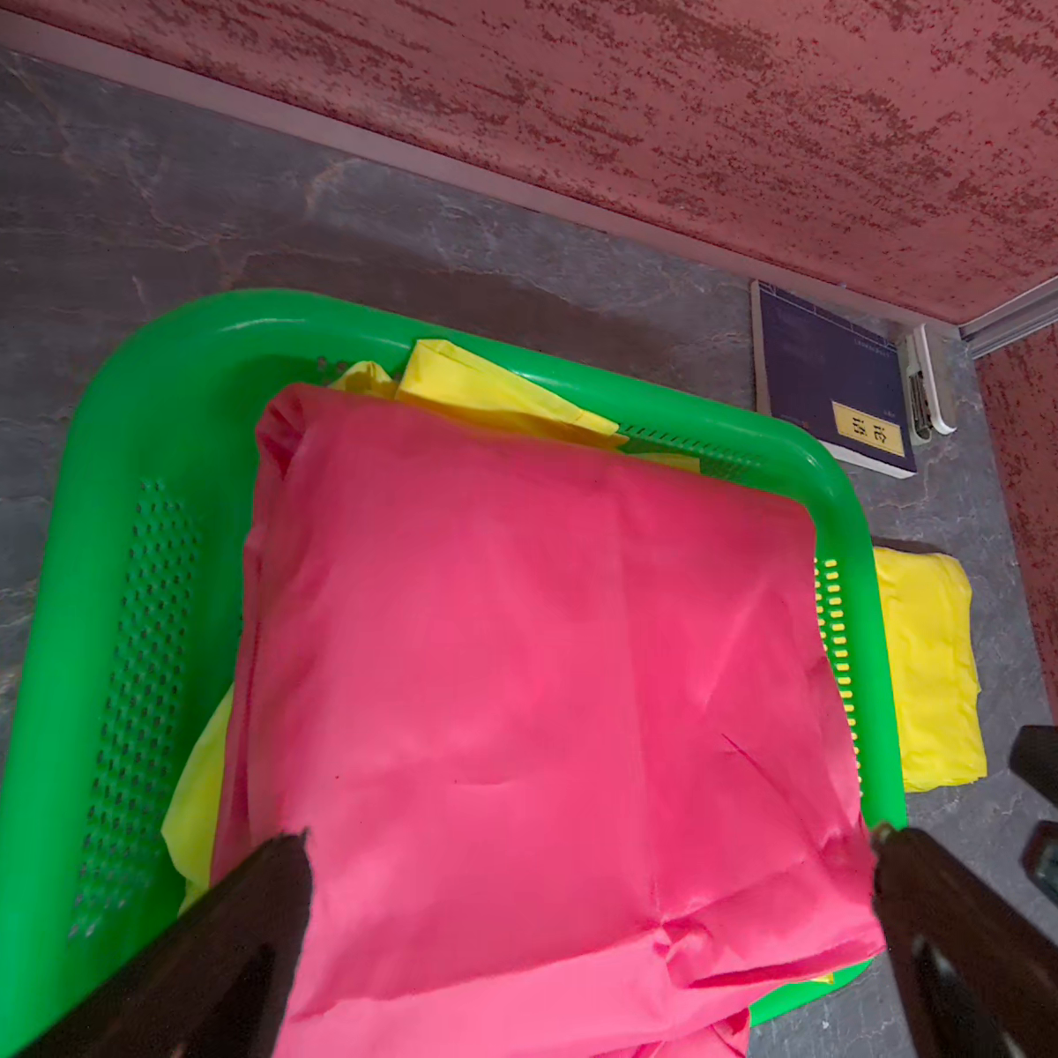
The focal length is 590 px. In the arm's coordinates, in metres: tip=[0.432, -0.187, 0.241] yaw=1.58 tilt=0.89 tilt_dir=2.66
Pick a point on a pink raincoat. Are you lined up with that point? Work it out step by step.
Pink raincoat: pixel (533, 640)
Where the gripper would land, going straight down: (419, 787)
Error right in the image ≈ 0.039 m
Error up in the image ≈ 0.045 m
Image right, in the arm's axes = (cos(yaw), sin(yaw)) = (cos(1.58), sin(1.58)) = (-0.009, 1.000)
Image up, in the arm's axes = (-sin(yaw), cos(yaw)) = (-1.000, -0.009)
Move = error right · image right + error up · image up = 0.039 · (-0.009, 1.000) + 0.045 · (-1.000, -0.009) = (-0.045, 0.039) m
Target = tip + move = (0.432, -0.187) + (-0.045, 0.039) = (0.387, -0.148) m
Length of the move = √((-0.045)² + 0.039²) = 0.060 m
Lined up (within 0.02 m)? 0.060 ≥ 0.02, so no
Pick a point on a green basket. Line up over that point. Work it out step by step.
Green basket: pixel (55, 640)
Where the gripper would land, going straight down: (419, 787)
Error right in the image ≈ -0.100 m
Error up in the image ≈ 0.040 m
Image right, in the arm's axes = (cos(yaw), sin(yaw)) = (cos(1.58), sin(1.58)) = (-0.009, 1.000)
Image up, in the arm's axes = (-sin(yaw), cos(yaw)) = (-1.000, -0.009)
Move = error right · image right + error up · image up = -0.100 · (-0.009, 1.000) + 0.040 · (-1.000, -0.009) = (-0.039, -0.100) m
Target = tip + move = (0.432, -0.187) + (-0.039, -0.100) = (0.393, -0.287) m
Length of the move = √((-0.039)² + (-0.100)²) = 0.107 m
Lined up before moving (within 0.02 m)? 0.107 ≥ 0.02, so no
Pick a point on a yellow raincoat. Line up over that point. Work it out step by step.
Yellow raincoat: pixel (488, 385)
Where the gripper would land, going straight down: (419, 787)
Error right in the image ≈ 0.023 m
Error up in the image ≈ 0.146 m
Image right, in the arm's axes = (cos(yaw), sin(yaw)) = (cos(1.58), sin(1.58)) = (-0.009, 1.000)
Image up, in the arm's axes = (-sin(yaw), cos(yaw)) = (-1.000, -0.009)
Move = error right · image right + error up · image up = 0.023 · (-0.009, 1.000) + 0.146 · (-1.000, -0.009) = (-0.146, 0.022) m
Target = tip + move = (0.432, -0.187) + (-0.146, 0.022) = (0.286, -0.165) m
Length of the move = √((-0.146)² + 0.022²) = 0.148 m
Lined up before moving (within 0.02 m)? 0.148 ≥ 0.02, so no
